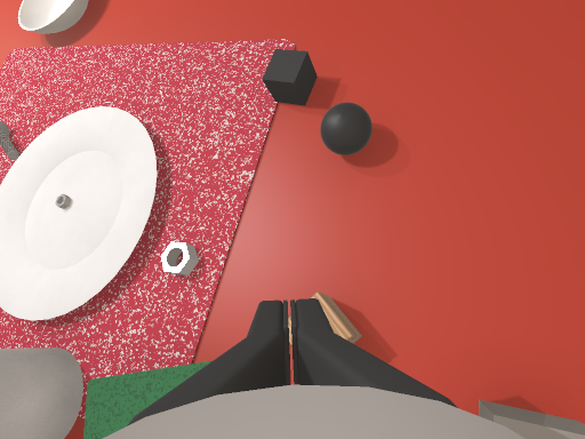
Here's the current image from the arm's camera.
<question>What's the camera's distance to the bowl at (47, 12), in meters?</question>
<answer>approximately 0.51 meters</answer>
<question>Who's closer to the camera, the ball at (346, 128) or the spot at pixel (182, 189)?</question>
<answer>the ball at (346, 128)</answer>
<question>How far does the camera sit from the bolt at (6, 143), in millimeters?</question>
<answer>approximately 425 millimeters</answer>
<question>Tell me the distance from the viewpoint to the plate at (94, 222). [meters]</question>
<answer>approximately 0.35 meters</answer>
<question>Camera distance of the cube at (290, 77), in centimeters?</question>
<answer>approximately 29 centimeters</answer>
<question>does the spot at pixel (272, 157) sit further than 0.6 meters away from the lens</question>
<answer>no</answer>
